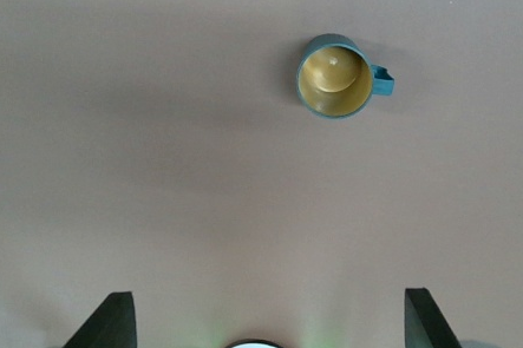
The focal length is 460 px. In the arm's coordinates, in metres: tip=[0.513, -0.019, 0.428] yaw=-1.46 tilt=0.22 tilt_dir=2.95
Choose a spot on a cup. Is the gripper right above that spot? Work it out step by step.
Cup: pixel (338, 81)
Where the gripper would land: (310, 69)
Gap right in the image: about 0.034 m
Gap up in the image: about -0.015 m
Image right, in the arm's axes = (cos(yaw), sin(yaw)) = (cos(-1.46), sin(-1.46)) = (0.111, -0.994)
Image up, in the arm's axes = (-sin(yaw), cos(yaw)) = (0.994, 0.111)
Move = gap right * image right + gap up * image up = 0.034 * (0.111, -0.994) + (-0.015) * (0.994, 0.111) = (-0.011, -0.035) m
Target = tip + move = (0.513, -0.019) + (-0.011, -0.035) = (0.502, -0.054) m
Length of the move = sqrt((-0.011)^2 + (-0.035)^2) = 0.037 m
Lined up (within 0.02 m)? 0.037 >= 0.02, so no
